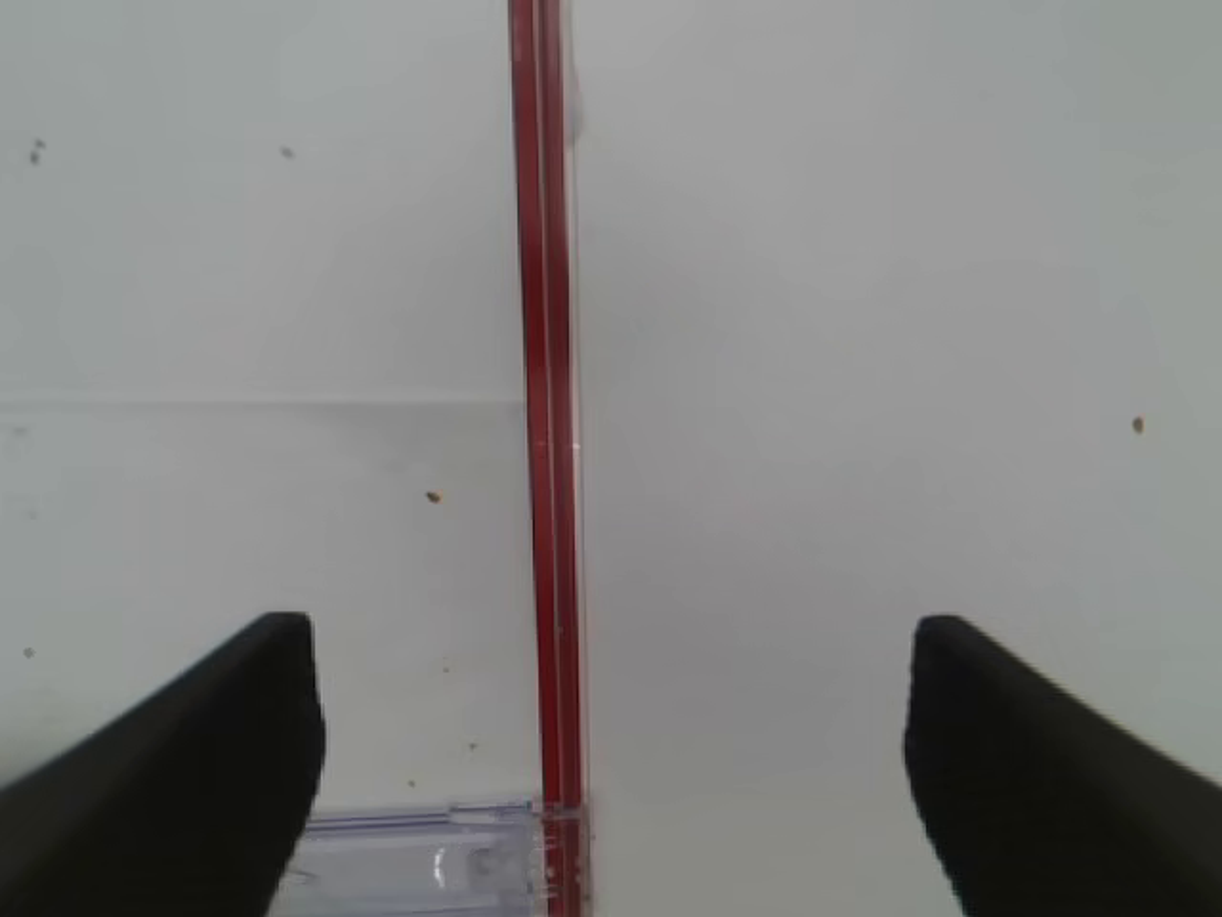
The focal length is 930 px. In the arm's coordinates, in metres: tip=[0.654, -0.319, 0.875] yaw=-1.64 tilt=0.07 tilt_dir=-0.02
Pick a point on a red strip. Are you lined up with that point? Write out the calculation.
Red strip: pixel (531, 33)
Spot straight below the gripper: (614, 437)
Error right in the image ≈ -0.017 m
Error up in the image ≈ 0.087 m
Image right, in the arm's axes = (cos(yaw), sin(yaw)) = (cos(-1.64), sin(-1.64)) = (-0.069, -0.998)
Image up, in the arm's axes = (-sin(yaw), cos(yaw)) = (0.998, -0.069)
Move = error right × image right + error up × image up = -0.017 × (-0.069, -0.998) + 0.087 × (0.998, -0.069) = (0.088, 0.011) m
Goal = tip + move = (0.654, -0.319) + (0.088, 0.011) = (0.742, -0.308) m
Length of the move = √(0.088² + 0.011²) = 0.089 m
Lined up (within 0.02 m)? 0.089 ≥ 0.02, so no
